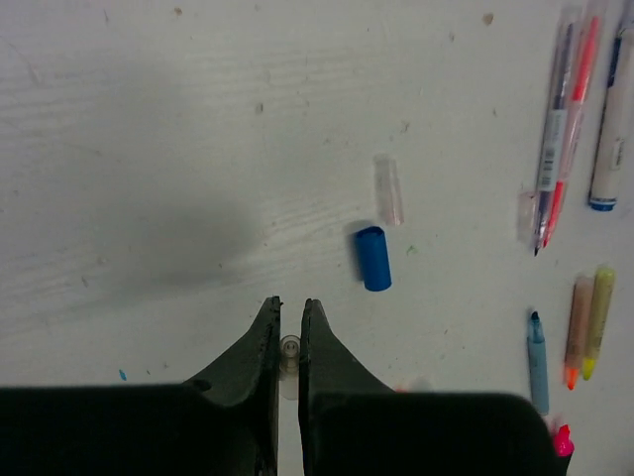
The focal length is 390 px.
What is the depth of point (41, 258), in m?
0.15
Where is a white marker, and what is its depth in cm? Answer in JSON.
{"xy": [619, 98], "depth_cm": 24.1}
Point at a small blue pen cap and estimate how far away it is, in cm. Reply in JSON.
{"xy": [370, 242], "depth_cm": 19.3}
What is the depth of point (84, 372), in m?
0.17
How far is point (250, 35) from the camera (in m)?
0.15
